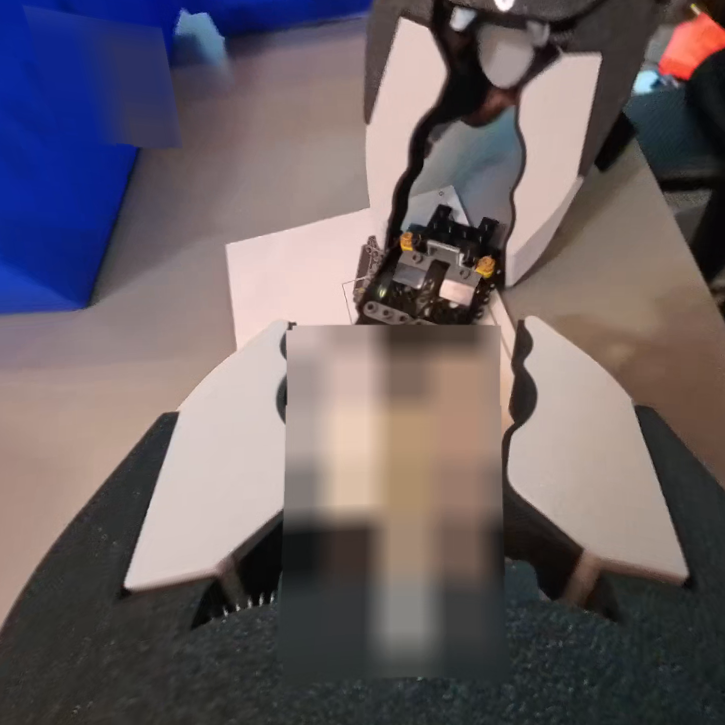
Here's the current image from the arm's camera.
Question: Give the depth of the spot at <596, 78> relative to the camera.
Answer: 137 mm.

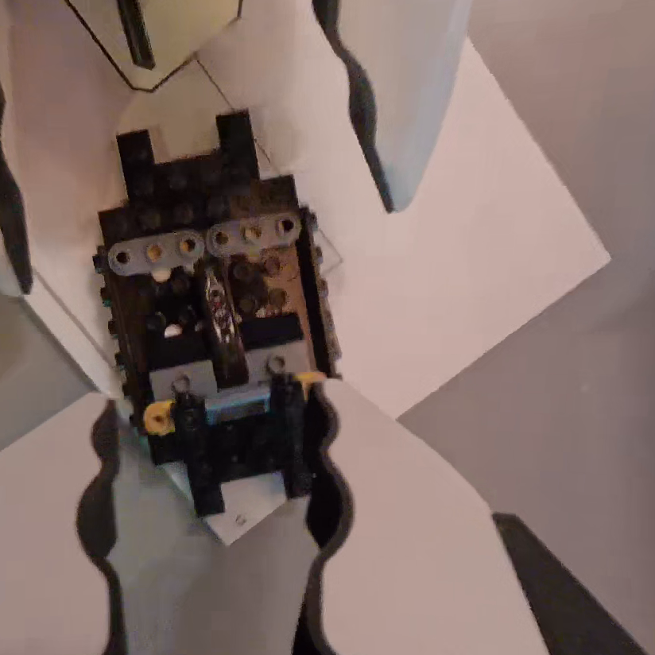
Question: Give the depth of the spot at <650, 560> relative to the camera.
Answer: 196 mm.

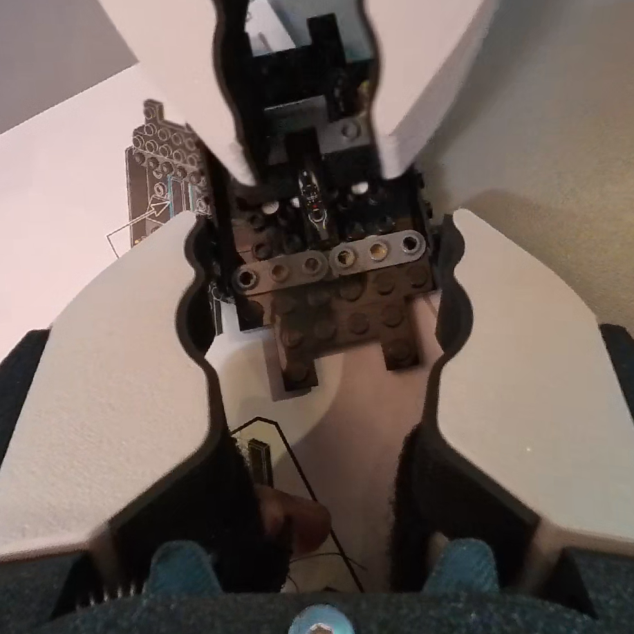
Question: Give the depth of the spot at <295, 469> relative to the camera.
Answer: 140 mm.

